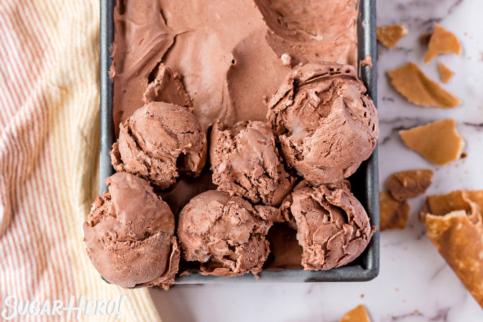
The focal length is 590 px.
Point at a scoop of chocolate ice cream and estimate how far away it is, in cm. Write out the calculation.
Location: (324, 121)
Opposite edges: (311, 63), (336, 181)
Span in the image = √((336 − 311)² + (181 − 63)²) = 121 px
Physical span ≈ 5.5 cm
Depth = focal length × physical span ÷ span in the image = 590 × 5.5 ÷ 121 = 26.8 cm
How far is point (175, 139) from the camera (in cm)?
26.4
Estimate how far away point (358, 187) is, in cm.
28.8
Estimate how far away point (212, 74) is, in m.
0.291
